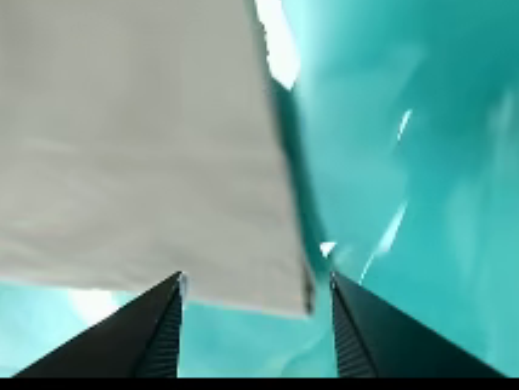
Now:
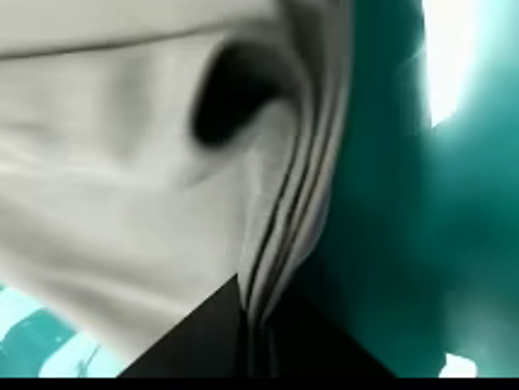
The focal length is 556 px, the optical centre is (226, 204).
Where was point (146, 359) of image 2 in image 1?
on the gripper
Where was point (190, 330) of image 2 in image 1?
on the gripper
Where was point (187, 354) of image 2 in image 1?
on the gripper
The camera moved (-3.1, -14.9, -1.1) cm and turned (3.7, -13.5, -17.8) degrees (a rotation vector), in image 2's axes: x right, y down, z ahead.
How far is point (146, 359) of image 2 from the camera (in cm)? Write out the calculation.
In image 1: it moves with the camera, so can't triangulate
Estimated depth: about 10.9 cm
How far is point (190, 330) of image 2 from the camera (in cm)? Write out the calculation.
In image 1: it moves with the camera, so can't triangulate
Estimated depth: about 12.2 cm
